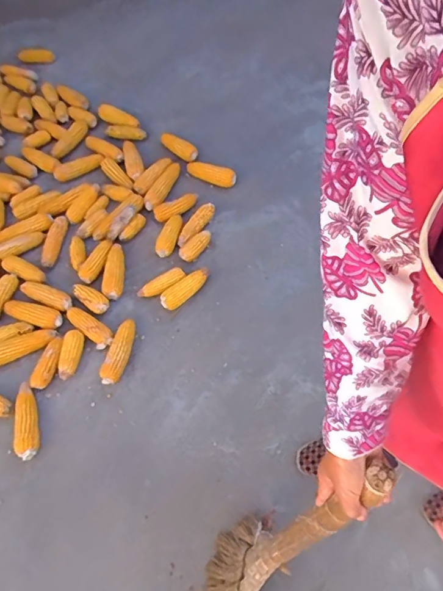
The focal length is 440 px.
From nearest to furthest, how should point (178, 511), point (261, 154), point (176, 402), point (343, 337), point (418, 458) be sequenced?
point (343, 337) < point (418, 458) < point (178, 511) < point (176, 402) < point (261, 154)

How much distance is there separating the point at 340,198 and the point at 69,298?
3.919 feet

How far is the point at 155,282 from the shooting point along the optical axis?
55.37 inches

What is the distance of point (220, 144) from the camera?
1850 millimetres

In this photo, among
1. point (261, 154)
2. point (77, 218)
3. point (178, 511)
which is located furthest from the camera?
point (261, 154)

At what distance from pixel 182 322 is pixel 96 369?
290mm

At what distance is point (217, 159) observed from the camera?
180.3 cm

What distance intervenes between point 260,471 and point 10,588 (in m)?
0.629

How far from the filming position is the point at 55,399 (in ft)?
4.117

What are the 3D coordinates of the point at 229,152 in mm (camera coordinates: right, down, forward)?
(34, -582, 1815)

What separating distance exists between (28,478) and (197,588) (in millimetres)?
505

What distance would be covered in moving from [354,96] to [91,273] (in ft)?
4.156

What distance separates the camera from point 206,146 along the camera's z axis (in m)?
1.878

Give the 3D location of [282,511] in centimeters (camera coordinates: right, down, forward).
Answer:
(14.5, 51.8, 106.3)

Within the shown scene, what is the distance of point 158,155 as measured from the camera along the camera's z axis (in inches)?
69.63

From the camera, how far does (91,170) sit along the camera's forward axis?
1.772 m

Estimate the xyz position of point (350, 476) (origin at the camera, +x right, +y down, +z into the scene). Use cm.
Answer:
(13.8, 19.3, 47.3)

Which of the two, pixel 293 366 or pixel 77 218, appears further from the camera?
pixel 77 218

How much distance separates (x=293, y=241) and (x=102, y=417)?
2.640ft

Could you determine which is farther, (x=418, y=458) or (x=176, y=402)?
(x=176, y=402)

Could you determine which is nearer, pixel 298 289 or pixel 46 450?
pixel 46 450

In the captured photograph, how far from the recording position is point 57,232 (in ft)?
5.075

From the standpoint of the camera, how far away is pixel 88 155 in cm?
171.8
